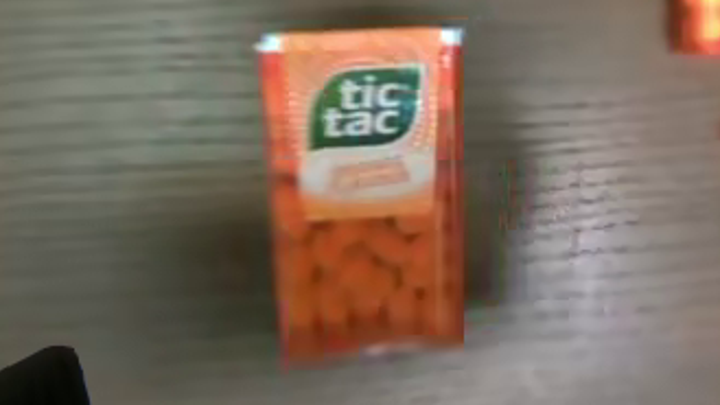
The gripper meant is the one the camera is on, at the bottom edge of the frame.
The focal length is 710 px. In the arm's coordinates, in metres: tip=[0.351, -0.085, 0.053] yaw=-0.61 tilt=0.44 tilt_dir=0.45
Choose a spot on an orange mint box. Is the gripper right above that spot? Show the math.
Orange mint box: pixel (366, 187)
Where the gripper would land: (378, 298)
Gap right in the picture ≈ -0.002 m
Gap up in the picture ≈ 0.022 m
Picture right, in the arm's axes = (cos(yaw), sin(yaw)) = (cos(-0.61), sin(-0.61)) = (0.820, -0.573)
Picture up, in the arm's axes = (-sin(yaw), cos(yaw)) = (0.573, 0.820)
Move = gap right × picture right + gap up × picture up = -0.002 × (0.820, -0.573) + 0.022 × (0.573, 0.820) = (0.011, 0.019) m
New position = tip + move = (0.351, -0.085) + (0.011, 0.019) = (0.362, -0.066) m
Length of the move = √(0.011² + 0.019²) = 0.022 m
Lined up (within 0.02 m)? 0.022 ≥ 0.02, so no
